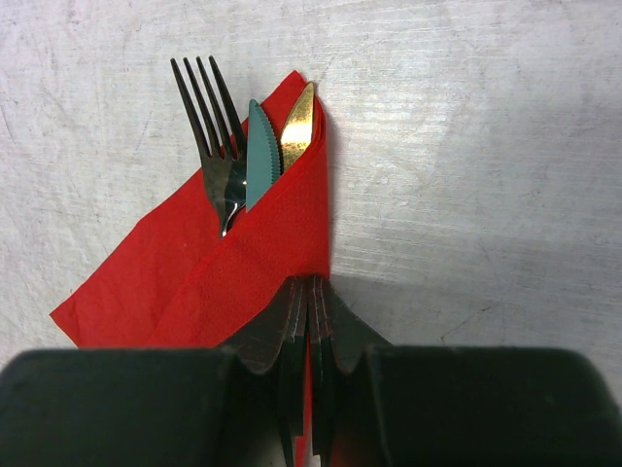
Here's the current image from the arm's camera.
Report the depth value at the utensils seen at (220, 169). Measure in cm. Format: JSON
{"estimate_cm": 15.4}
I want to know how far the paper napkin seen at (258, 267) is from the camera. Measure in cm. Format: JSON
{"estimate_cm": 15.5}
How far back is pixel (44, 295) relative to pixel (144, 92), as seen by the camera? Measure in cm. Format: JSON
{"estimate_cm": 6.0}
